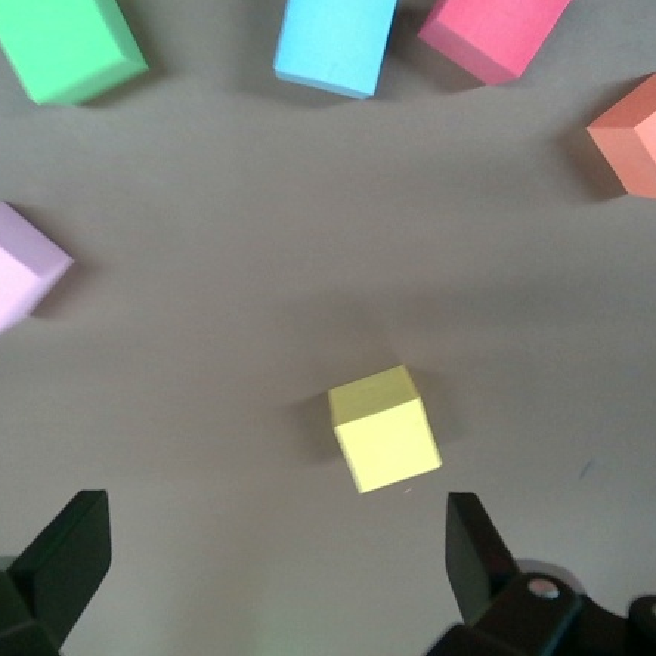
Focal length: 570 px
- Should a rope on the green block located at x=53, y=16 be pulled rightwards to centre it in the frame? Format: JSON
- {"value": "yes"}
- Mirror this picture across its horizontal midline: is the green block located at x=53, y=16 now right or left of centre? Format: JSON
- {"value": "left"}
